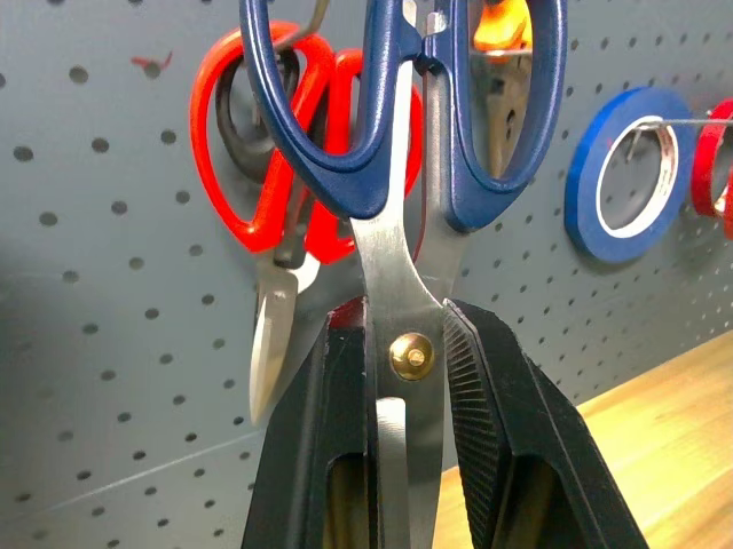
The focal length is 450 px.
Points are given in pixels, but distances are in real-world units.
- Find the distance between the spot at pixel (221, 286) and the spot at pixel (493, 423).
- 6.9 inches.
- Tell me the distance from the viewpoint to the spot at pixel (67, 259).
- 7.5 inches.
- In the actual world, the spot at pixel (315, 156) is how far from the spot at pixel (67, 259)?
- 6.1 inches.
- So is the spot at pixel (620, 289) further from the camera than 9 inches, would you say?
- Yes.
